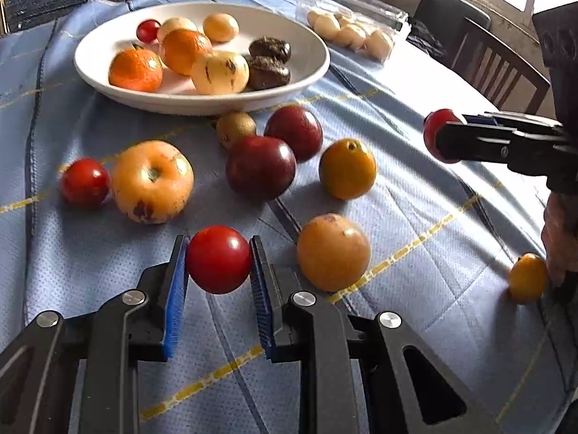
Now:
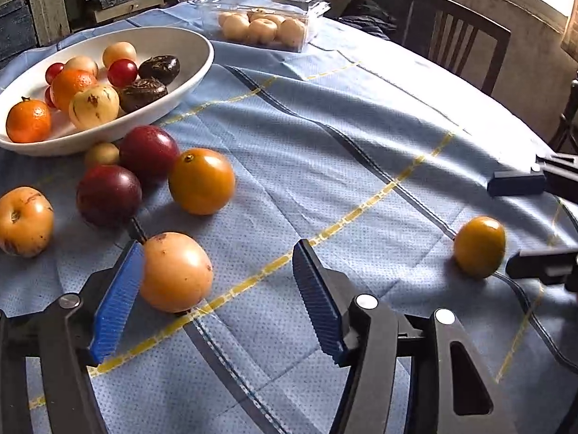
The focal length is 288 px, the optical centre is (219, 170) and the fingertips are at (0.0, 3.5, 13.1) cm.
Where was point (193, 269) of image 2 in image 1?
[365, 251]
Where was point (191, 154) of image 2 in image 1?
[353, 143]
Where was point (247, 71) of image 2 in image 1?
[347, 73]
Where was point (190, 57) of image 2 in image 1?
[301, 47]
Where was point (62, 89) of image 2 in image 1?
[179, 46]
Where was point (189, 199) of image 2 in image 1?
[338, 184]
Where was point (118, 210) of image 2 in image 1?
[274, 184]
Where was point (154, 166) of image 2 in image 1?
[301, 147]
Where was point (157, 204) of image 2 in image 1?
[296, 184]
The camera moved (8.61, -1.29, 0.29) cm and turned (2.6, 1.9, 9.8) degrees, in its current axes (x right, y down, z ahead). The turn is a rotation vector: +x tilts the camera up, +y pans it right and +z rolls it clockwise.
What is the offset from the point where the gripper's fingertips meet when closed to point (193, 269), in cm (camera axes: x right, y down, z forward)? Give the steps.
Same point in image 1: (365, 251)
Lens distortion: too large to triangulate
Estimated depth ≈ 12.5 cm
Right of the camera ≈ -1.2 cm
Down from the camera ≈ 4.5 cm
From the fingertips = (right, down, depth) - fingertips = (-1.2, 4.5, 12.5) - (0.0, 3.5, 13.1) = (-1.2, 1.0, -0.6) cm
Between the fingers? yes
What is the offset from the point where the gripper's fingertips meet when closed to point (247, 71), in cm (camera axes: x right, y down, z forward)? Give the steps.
Same point in image 1: (347, 73)
Lens distortion: too large to triangulate
Estimated depth ≈ 29.5 cm
Right of the camera ≈ 3.1 cm
Down from the camera ≈ -10.6 cm
From the fingertips = (right, down, depth) - fingertips = (3.1, -10.6, 29.5) - (0.0, 3.5, 13.1) = (3.1, -14.1, 16.4) cm
Between the fingers? no
